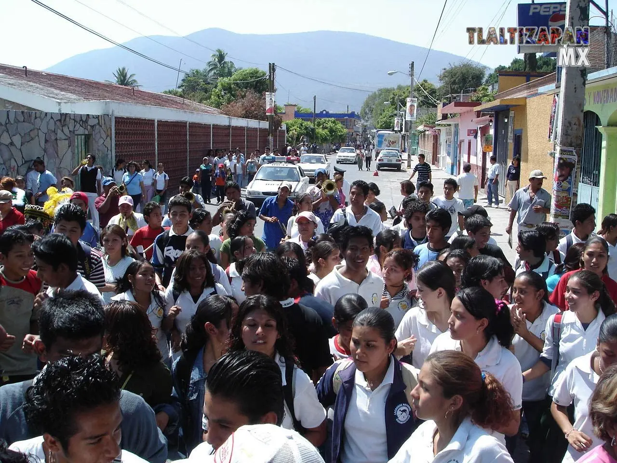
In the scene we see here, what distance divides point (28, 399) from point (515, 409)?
243 centimetres

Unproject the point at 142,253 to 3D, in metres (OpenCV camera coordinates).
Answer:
(-1.94, 0.26, 7.29)

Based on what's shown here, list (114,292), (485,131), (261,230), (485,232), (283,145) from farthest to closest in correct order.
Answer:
(283,145), (485,131), (261,230), (485,232), (114,292)

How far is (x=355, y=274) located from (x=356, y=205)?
2.92m

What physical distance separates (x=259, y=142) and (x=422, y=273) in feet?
131

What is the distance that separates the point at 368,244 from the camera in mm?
5367

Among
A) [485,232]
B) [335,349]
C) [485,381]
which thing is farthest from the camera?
[485,232]

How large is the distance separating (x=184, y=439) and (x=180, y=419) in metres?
0.19

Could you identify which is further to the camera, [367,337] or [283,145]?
[283,145]

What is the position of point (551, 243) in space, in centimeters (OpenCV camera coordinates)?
(258, 13, 660)

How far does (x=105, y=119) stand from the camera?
19.0 m

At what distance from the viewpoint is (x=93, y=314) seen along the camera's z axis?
129 inches

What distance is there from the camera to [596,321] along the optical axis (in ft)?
13.9

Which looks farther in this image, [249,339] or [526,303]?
[526,303]

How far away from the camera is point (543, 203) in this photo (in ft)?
30.7

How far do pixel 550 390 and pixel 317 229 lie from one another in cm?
423

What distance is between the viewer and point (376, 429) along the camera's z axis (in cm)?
331

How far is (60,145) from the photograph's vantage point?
55.9 feet

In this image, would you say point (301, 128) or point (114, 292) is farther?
point (301, 128)

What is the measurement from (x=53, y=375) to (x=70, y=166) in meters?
16.5

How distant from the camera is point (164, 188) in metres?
18.2

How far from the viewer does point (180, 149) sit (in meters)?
26.8

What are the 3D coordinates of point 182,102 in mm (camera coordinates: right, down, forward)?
(-7279, -7418, 35875)
